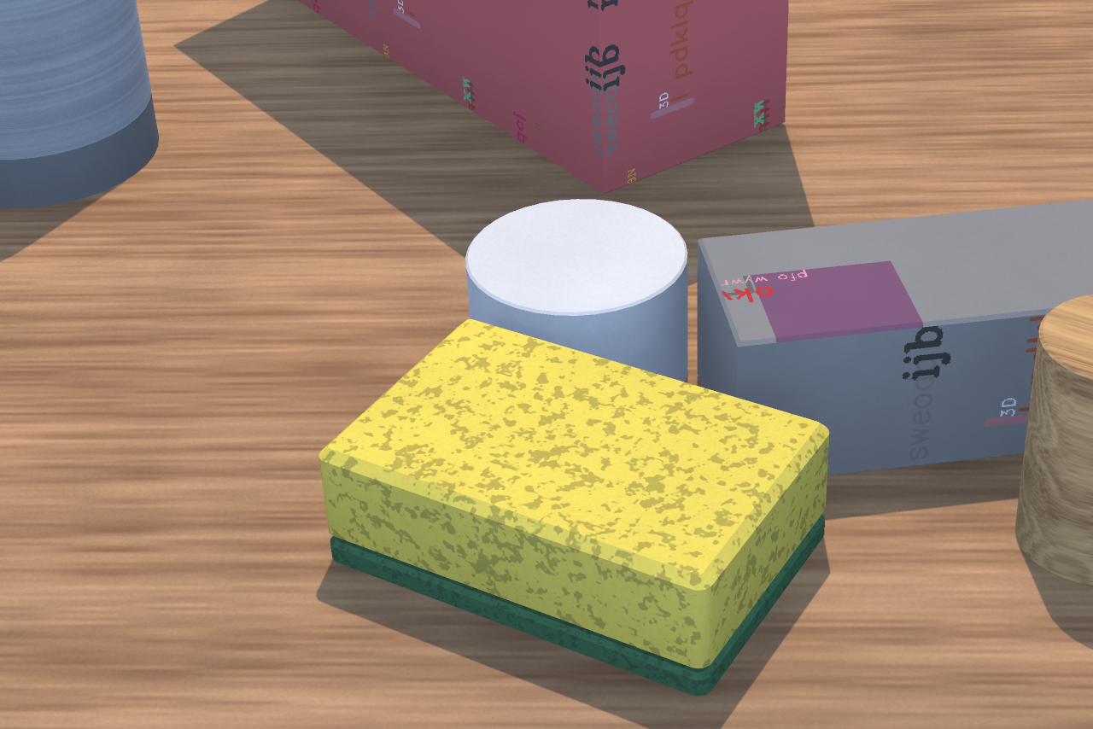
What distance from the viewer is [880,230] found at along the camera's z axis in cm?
43.2

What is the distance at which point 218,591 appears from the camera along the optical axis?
15.67 inches

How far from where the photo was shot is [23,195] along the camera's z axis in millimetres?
530

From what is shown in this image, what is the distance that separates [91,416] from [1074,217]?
0.23 m

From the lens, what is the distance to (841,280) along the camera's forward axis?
41.6 cm

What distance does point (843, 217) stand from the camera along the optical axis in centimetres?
51.1

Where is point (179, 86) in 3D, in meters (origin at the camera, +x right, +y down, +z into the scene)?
(-0.110, -0.083, 0.590)

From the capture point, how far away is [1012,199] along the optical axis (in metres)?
0.52

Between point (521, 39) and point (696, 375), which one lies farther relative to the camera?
point (521, 39)

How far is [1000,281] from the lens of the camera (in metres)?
0.41

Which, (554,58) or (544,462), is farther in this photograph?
(554,58)

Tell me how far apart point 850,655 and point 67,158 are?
0.870ft

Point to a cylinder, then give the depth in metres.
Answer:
[586,281], 0.430 metres

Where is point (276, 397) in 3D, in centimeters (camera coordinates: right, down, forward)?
(-6.2, 0.8, 45.4)

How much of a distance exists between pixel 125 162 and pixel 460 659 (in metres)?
0.22

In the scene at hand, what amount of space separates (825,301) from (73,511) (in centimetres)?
16.6

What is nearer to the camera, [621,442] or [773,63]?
[621,442]

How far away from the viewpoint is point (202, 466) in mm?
433
